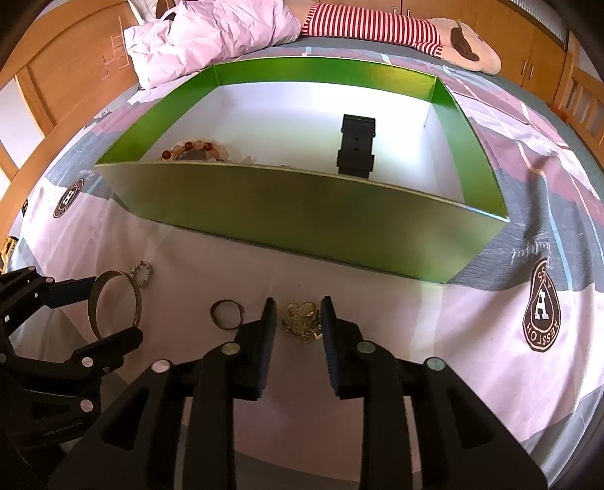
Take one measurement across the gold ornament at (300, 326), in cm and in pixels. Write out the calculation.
Real size ≈ 2.1 cm
Edges: (299, 304), (302, 341)
Apparent size = √((302 - 299)² + (341 - 304)²) = 37 px
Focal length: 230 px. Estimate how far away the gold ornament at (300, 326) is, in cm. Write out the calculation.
Depth = focal length · real size / apparent size = 230 · 2.1 / 37 = 13.1 cm
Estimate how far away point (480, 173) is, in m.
0.099
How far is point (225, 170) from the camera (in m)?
0.100
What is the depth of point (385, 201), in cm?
9.0
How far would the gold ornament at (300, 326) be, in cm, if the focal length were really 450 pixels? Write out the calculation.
Depth = focal length · real size / apparent size = 450 · 2.1 / 37 = 25.5 cm
